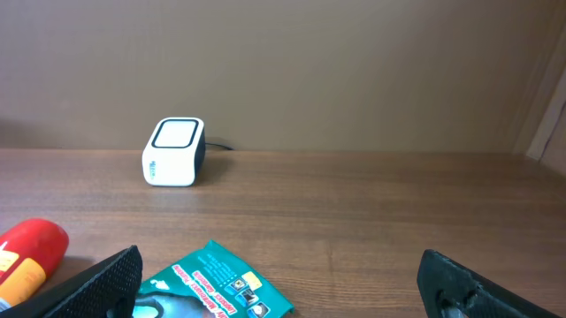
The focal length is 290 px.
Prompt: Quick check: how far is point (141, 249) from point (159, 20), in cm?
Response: Around 41.5 centimetres.

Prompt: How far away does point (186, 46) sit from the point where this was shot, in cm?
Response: Around 55.2 centimetres.

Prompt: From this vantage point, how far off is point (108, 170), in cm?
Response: Around 55.4 centimetres.

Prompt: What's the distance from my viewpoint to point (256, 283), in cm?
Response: Around 28.7 centimetres.

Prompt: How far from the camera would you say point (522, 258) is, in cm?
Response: Around 35.1 centimetres.

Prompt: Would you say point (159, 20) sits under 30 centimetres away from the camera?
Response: No.

